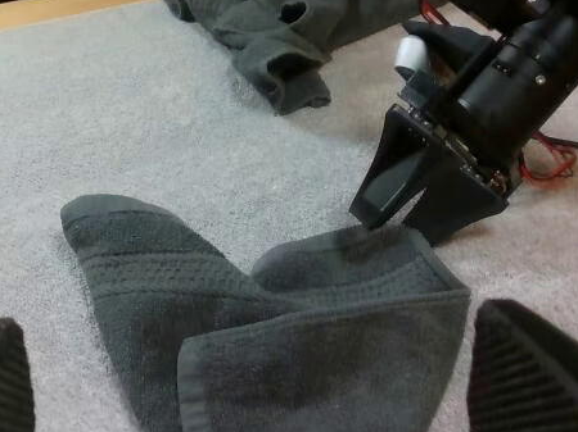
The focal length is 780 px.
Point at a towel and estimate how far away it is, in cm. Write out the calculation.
Pixel: (312, 359)
Edges: (98, 325), (452, 364)
Apparent size = √((452 - 98)² + (364 - 325)²) = 356 px
True size ≈ 20.5 cm
Distance from the camera = focal length × true size / apparent size = 780 × 20.5 / 356 = 44.9 cm
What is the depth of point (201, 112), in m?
0.654
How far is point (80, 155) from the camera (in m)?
0.600
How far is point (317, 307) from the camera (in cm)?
47.5
